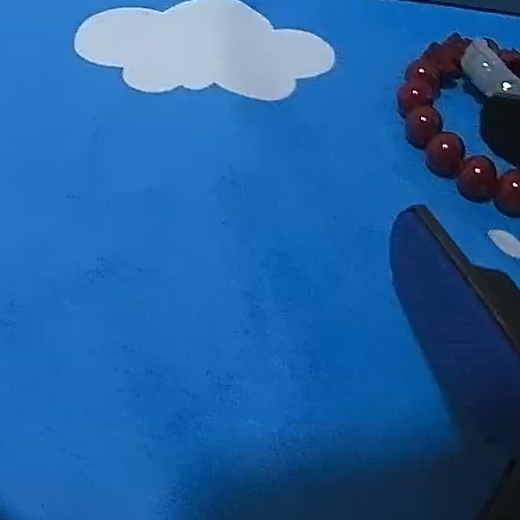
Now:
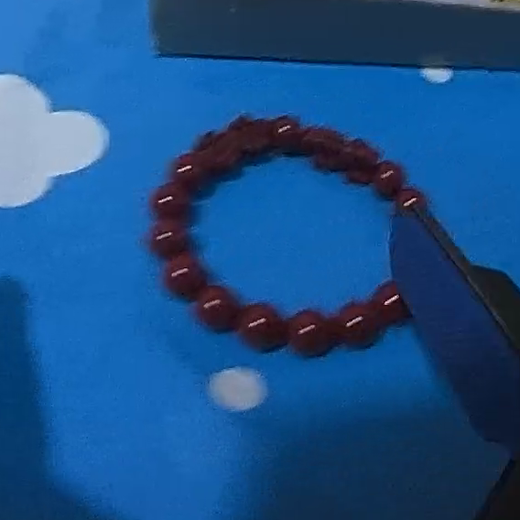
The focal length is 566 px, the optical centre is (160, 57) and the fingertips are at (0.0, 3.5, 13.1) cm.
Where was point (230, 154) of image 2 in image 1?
[451, 62]
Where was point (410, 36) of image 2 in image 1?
out of view
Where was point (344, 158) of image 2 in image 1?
out of view
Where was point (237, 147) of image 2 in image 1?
[456, 58]
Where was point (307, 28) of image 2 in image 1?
out of view
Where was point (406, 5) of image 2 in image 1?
out of view
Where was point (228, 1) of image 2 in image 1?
out of view
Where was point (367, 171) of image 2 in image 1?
out of view
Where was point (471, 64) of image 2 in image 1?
out of view
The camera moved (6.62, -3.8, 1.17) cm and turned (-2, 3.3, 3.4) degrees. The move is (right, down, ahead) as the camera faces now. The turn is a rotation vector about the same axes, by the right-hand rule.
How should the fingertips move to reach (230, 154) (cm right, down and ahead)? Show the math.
In image 1: (451, 62)
Lens distortion: too large to triangulate
Depth by eye ≈ 16.5 cm
Right of the camera = (x − centre x) × depth ÷ focal length = (230 − 160) × 16.5 ÷ 566 = 2.0 cm
Down from the camera = (y − centre y) × depth ÷ focal length = (154 − 57) × 16.5 ÷ 566 = 2.8 cm
From the fingertips = (right, down, depth) − fingertips = (2.0, 2.8, 16.5) − (0.0, 3.5, 13.1) = (2.0, -0.7, 3.4) cm
Between the fingers? no
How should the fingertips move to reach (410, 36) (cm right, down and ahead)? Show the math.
In image 1: out of view, so can't triangulate
Depth by eye ≈ 19.8 cm
Right of the camera ≈ 9.4 cm
Down from the camera ≈ -0.8 cm
From the fingertips = (right, down, depth) − fingertips = (9.4, -0.8, 19.8) − (0.0, 3.5, 13.1) = (9.4, -4.3, 6.7) cm
Between the fingers? no
